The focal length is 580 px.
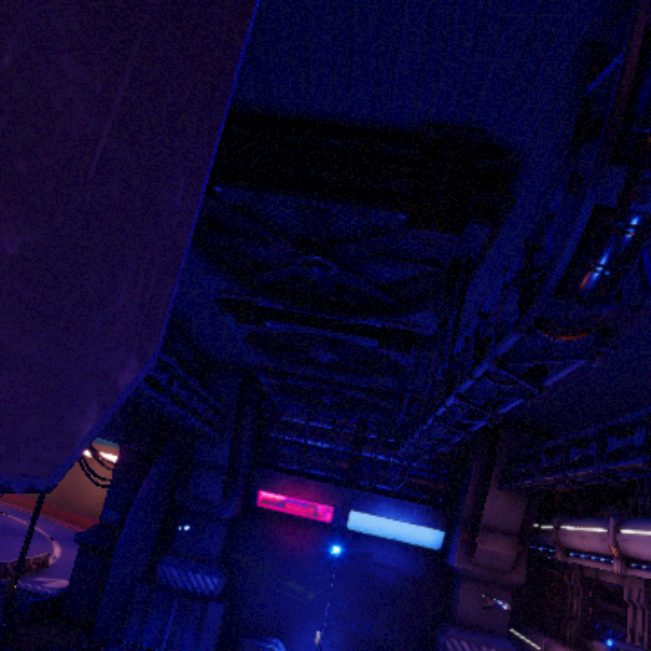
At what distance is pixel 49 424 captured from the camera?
213 centimetres

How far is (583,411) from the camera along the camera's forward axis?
67.8ft

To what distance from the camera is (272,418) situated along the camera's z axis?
91.3 ft

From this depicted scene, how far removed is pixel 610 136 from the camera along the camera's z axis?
17.5ft

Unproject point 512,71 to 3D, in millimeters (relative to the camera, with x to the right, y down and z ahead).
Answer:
(2085, -2864, 6869)

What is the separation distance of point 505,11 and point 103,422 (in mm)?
5794

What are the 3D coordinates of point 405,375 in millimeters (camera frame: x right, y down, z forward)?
(2100, 1376, 15787)

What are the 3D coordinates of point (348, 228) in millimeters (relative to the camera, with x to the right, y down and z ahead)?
(331, -1579, 9694)

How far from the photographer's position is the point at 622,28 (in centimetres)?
612

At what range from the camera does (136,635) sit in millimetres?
23741

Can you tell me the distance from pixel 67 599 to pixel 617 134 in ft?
97.5

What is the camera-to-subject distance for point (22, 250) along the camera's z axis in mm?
1796

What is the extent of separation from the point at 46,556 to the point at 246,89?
39025mm

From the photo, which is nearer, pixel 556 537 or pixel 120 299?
pixel 120 299

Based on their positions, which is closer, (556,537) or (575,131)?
(575,131)

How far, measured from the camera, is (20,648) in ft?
68.0

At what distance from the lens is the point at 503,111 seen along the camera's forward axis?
295 inches

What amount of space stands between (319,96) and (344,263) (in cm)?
332

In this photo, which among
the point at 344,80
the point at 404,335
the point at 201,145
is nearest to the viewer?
the point at 201,145

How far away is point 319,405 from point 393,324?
1272cm

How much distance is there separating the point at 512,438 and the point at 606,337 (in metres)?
18.8

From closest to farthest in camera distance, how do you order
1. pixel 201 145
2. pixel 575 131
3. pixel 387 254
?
pixel 201 145, pixel 575 131, pixel 387 254

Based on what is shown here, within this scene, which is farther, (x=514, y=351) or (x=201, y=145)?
(x=514, y=351)
